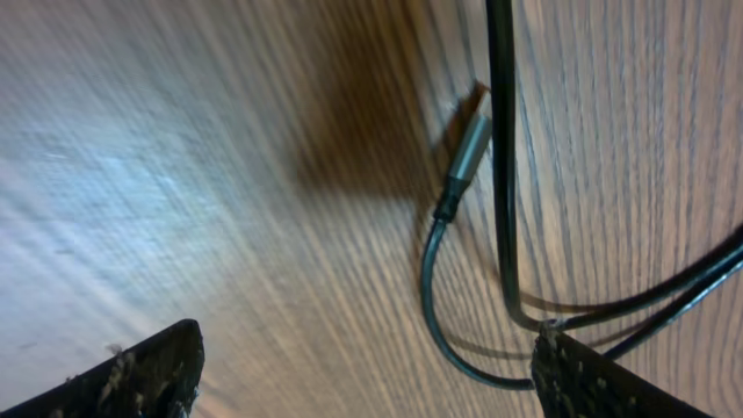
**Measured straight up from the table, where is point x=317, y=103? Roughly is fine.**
Point x=317, y=103 is 0 millimeters above the table.

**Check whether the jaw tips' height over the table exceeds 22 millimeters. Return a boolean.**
True

